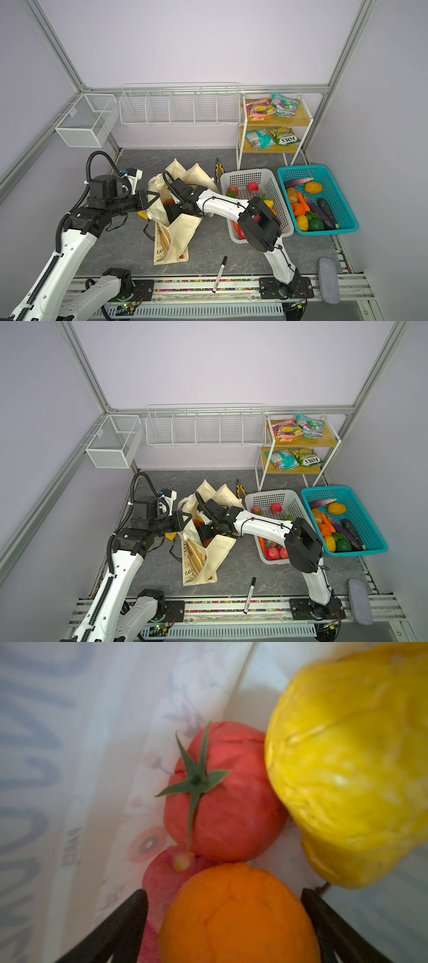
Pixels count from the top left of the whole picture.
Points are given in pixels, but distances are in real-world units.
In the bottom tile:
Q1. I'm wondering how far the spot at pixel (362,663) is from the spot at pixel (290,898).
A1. The 3D distance between the spot at pixel (290,898) and the spot at pixel (362,663) comes to 0.089 m.

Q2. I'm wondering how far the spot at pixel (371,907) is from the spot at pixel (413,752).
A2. The 3D distance between the spot at pixel (413,752) and the spot at pixel (371,907) comes to 0.129 m.

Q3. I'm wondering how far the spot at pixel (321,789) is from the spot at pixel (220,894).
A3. The 3D distance between the spot at pixel (220,894) and the spot at pixel (321,789) comes to 0.057 m.

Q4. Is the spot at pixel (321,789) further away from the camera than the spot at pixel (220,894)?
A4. No.

